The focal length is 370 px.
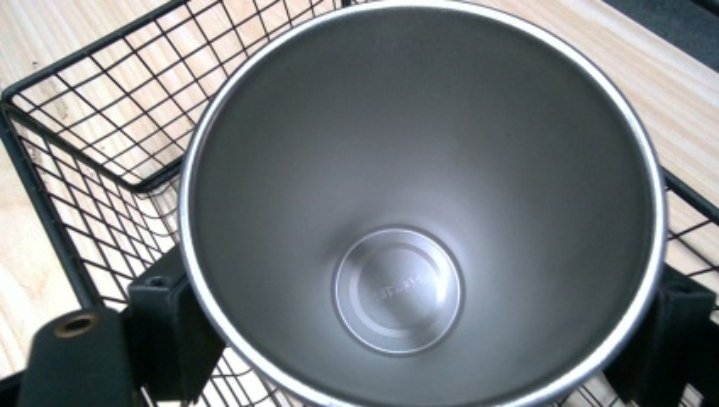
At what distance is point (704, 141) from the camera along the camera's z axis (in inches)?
7.72

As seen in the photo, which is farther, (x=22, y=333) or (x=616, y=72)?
(x=616, y=72)

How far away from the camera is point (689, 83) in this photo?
211mm

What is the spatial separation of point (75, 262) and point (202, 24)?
200mm

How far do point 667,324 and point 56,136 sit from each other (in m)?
0.192

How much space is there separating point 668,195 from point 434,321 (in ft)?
0.503

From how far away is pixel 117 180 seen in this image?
0.597 ft

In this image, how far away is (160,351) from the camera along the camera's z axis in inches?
2.65

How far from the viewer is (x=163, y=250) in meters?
0.182

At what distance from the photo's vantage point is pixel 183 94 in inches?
8.69

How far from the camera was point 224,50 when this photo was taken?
0.233 meters

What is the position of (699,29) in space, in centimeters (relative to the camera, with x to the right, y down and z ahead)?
(100.7, -51.4, 108.8)

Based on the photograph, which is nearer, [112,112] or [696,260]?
[696,260]

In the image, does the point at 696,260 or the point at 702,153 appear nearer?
the point at 696,260

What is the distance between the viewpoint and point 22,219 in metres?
0.192

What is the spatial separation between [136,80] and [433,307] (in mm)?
223

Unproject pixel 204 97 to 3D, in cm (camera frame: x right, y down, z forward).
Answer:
(-9.2, -6.3, 21.9)
